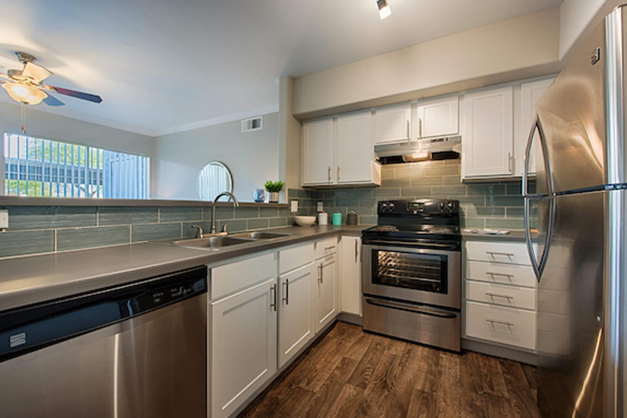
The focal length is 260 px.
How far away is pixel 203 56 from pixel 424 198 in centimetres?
270

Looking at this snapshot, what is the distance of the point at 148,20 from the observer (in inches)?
80.4

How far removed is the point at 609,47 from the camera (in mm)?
743

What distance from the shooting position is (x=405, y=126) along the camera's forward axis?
2.50 meters

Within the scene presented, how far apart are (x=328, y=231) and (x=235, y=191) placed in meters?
2.82

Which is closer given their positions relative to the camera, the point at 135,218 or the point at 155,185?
the point at 135,218

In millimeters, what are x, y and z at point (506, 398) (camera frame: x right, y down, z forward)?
(1150, 1129, 1550)

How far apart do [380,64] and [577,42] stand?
1.36 metres

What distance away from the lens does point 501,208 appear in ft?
7.91

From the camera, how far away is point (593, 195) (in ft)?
2.67

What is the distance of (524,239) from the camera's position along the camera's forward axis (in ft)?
6.10

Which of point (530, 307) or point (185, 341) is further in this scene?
point (530, 307)

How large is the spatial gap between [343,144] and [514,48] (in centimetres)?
157

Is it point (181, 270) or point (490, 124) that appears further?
point (490, 124)

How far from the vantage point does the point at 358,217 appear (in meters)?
3.07

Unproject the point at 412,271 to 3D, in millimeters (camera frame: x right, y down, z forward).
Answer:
(831, 526, 2179)

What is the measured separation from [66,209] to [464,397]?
7.75 feet

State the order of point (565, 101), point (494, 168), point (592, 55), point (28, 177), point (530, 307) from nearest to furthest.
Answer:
point (592, 55) < point (565, 101) < point (530, 307) < point (494, 168) < point (28, 177)

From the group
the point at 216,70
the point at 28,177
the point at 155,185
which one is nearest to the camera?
the point at 216,70

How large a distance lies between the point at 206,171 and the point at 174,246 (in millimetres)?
3898

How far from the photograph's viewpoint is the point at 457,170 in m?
2.59

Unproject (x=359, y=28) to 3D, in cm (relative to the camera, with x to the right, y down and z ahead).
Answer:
(37, -148, 208)

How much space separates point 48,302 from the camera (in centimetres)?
69
